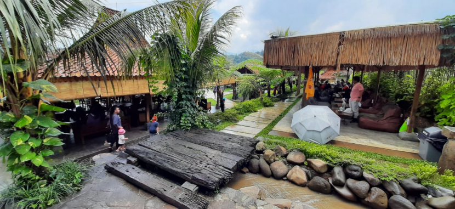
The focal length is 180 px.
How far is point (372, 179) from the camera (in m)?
3.402
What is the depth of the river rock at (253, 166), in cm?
432.4
